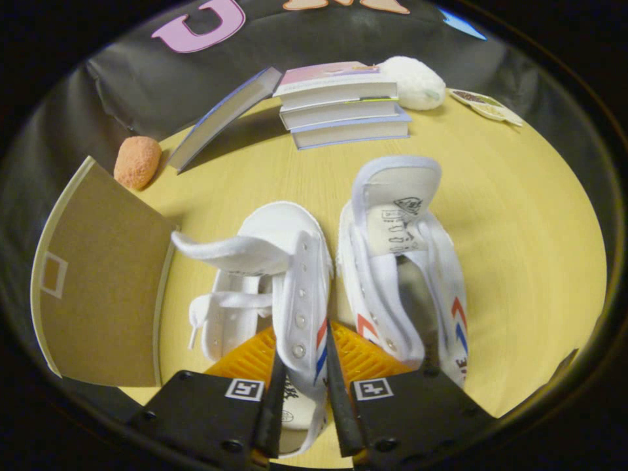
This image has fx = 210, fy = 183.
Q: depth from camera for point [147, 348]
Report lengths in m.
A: 0.160 m
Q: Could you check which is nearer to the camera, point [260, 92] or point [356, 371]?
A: point [356, 371]
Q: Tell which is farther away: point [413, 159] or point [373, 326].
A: point [373, 326]
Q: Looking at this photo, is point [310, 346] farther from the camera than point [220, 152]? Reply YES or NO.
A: NO
